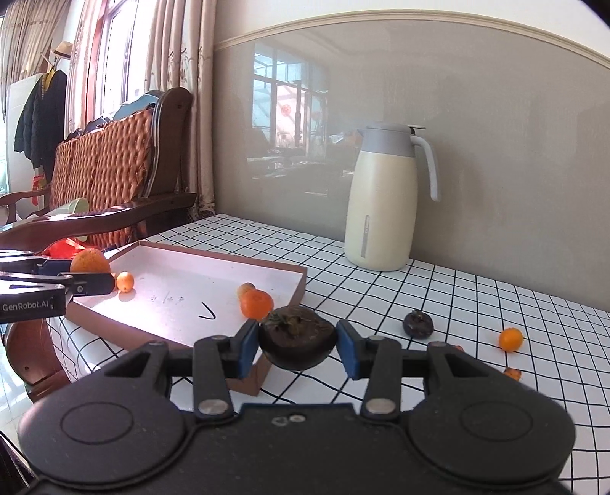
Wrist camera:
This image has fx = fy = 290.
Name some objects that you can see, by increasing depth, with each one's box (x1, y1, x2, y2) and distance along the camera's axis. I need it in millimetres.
- small brown fruit: [258, 306, 337, 371]; 120 mm
- small brown fruit: [402, 309, 434, 339]; 333 mm
- white shallow box: [66, 241, 307, 395]; 404 mm
- cream thermos jug: [344, 123, 440, 271]; 469 mm
- beige curtain: [146, 0, 216, 217]; 684 mm
- brown wooden sofa: [0, 88, 196, 401]; 752 mm

